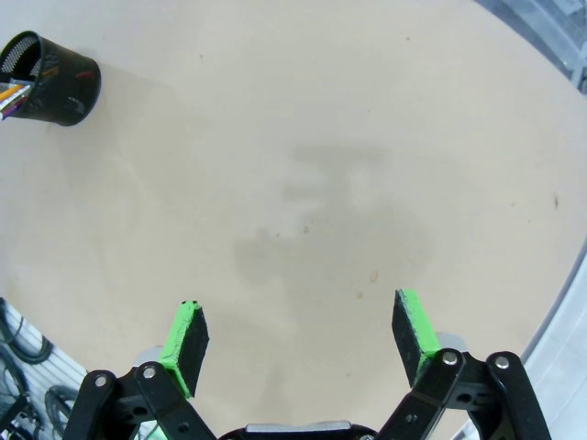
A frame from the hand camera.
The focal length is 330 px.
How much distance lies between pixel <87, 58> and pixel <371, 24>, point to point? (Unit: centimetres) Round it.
29 centimetres
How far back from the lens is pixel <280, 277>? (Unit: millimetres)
306 millimetres
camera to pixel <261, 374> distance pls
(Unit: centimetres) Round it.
32 centimetres
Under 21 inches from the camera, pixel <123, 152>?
yes
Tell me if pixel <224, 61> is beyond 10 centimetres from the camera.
yes
